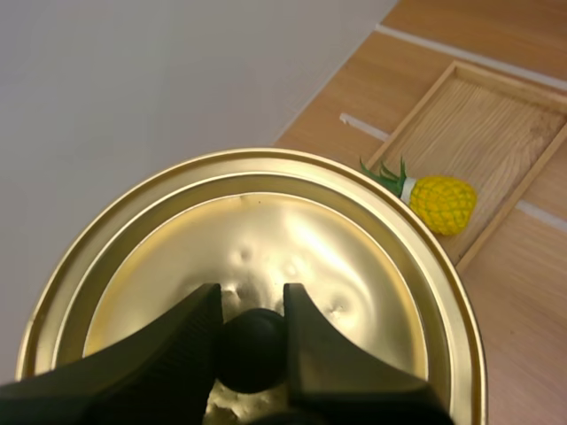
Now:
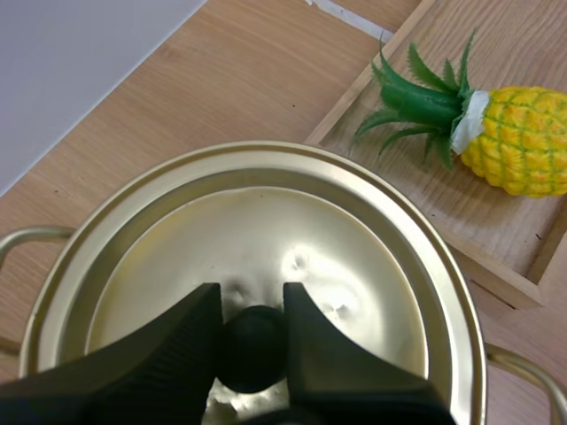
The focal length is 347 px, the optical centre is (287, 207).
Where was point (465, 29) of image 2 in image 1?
[433, 132]
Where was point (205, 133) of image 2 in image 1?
hidden
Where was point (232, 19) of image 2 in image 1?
[301, 135]
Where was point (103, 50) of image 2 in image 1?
hidden
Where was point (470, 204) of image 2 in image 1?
hidden
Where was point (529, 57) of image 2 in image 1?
[472, 147]
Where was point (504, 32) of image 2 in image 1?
[458, 132]
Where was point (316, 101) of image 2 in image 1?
hidden
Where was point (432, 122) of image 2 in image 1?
hidden
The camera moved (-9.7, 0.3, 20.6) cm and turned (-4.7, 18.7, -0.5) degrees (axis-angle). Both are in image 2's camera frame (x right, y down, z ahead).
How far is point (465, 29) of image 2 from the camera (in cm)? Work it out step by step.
In image 1: (433, 132)
Lens distortion: small
With the camera's turn undone = (433, 132) rotated by (4.7, -18.7, 0.5) degrees = (314, 109)
Disparity in x = 314 - 465 = -151 px
Pixels from centre = 314 - 287 = 27 px
Depth = (focal length * move right - pixels from centre * move ahead) / disparity = (347 * (-9.7) - 27 * 20.6) / (-151) = (-3365.9 - 556.2) / (-151) = -3922.1 / (-151) = 26.0 cm
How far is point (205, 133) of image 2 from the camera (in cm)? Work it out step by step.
In image 1: hidden, so can't triangulate
Depth ≈ 24.4 cm
